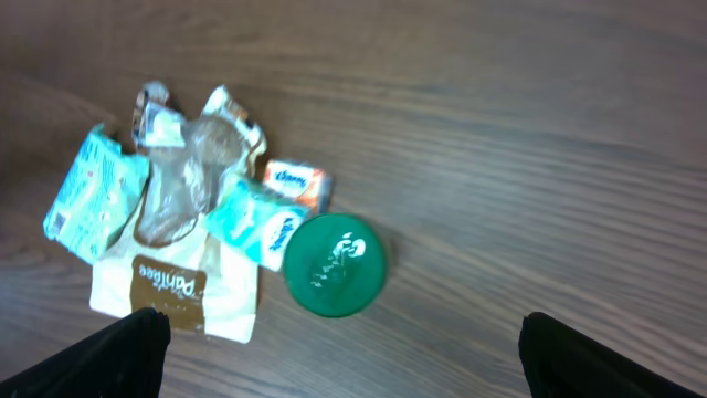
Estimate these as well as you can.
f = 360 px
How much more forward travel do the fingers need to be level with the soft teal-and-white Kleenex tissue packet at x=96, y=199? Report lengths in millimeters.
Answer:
224 millimeters.
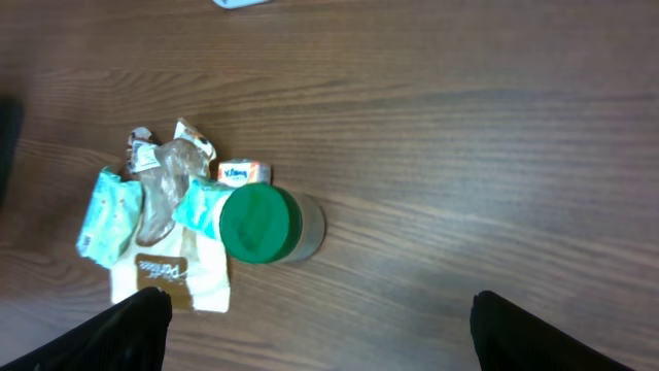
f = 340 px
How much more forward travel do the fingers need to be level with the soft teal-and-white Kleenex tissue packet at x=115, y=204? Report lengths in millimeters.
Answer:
275 millimeters.
